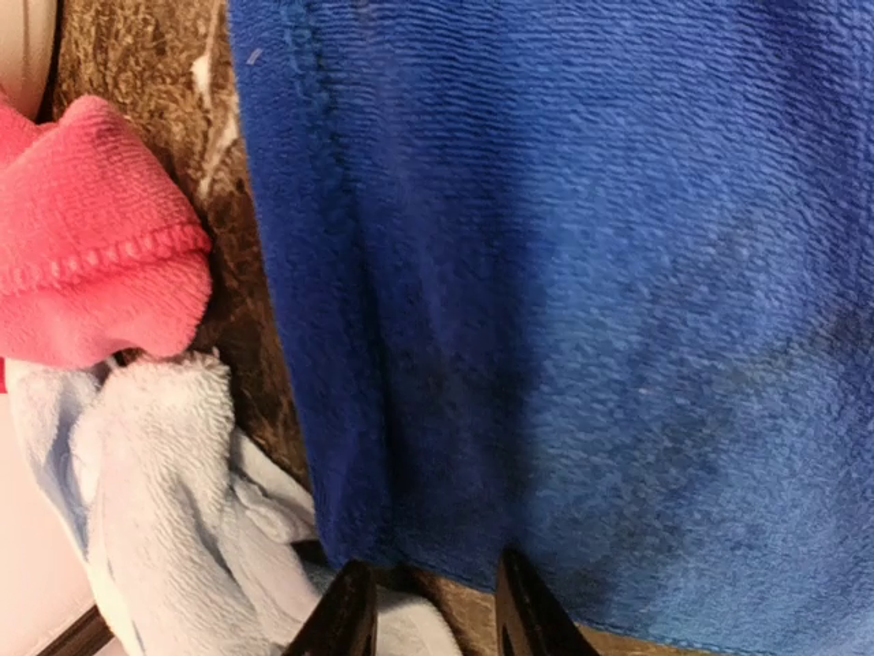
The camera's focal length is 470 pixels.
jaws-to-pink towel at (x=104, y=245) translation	Left 6.1 cm, up 7.2 cm, forward 0.8 cm.
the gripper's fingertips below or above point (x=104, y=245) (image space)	Below.
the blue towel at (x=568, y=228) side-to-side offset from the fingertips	Right 1.7 cm.
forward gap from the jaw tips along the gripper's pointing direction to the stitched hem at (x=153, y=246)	1.6 cm.
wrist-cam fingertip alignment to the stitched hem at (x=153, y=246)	Left 5.5 cm, up 6.9 cm.
